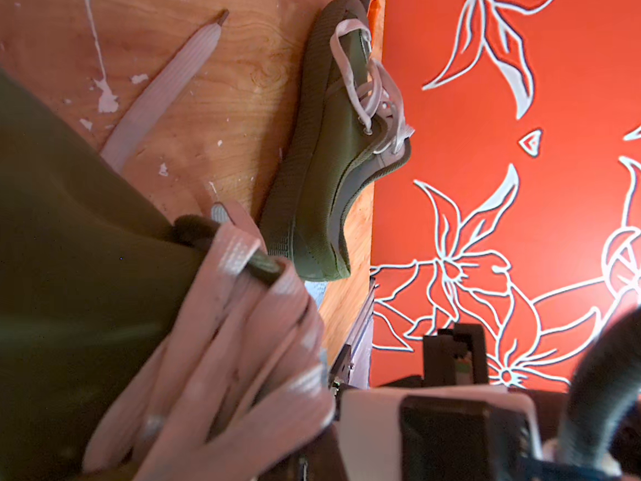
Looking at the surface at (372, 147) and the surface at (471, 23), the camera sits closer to the surface at (372, 147).
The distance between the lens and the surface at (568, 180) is 64.3cm.
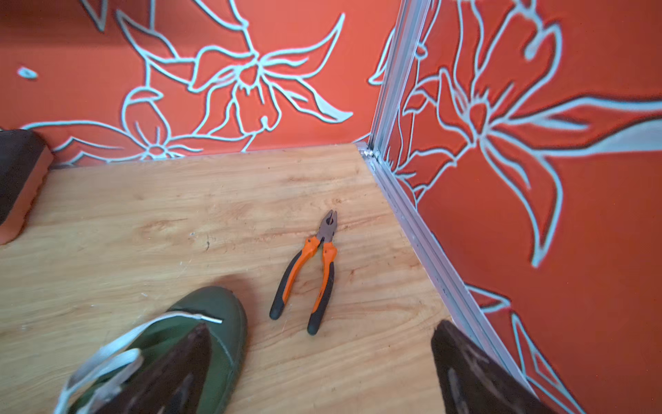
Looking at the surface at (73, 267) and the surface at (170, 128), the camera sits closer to the surface at (73, 267).
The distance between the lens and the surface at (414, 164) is 45.5cm.
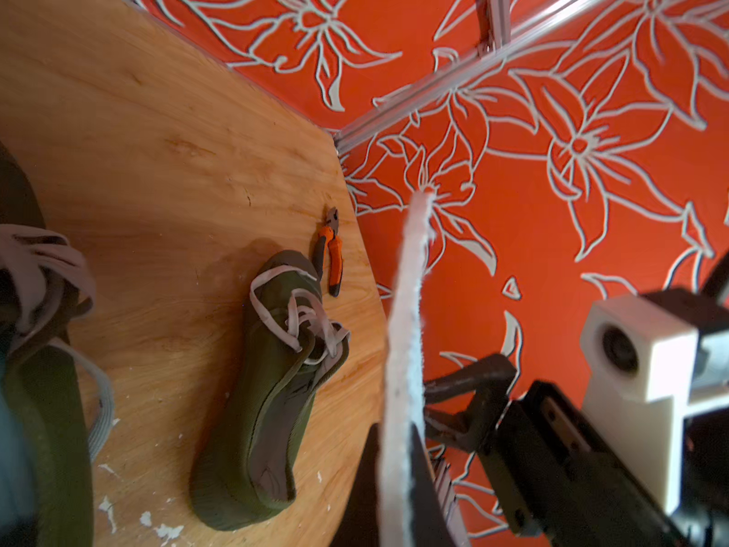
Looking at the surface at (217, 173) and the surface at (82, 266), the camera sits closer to the surface at (82, 266).
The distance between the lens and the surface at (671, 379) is 12.8cm.
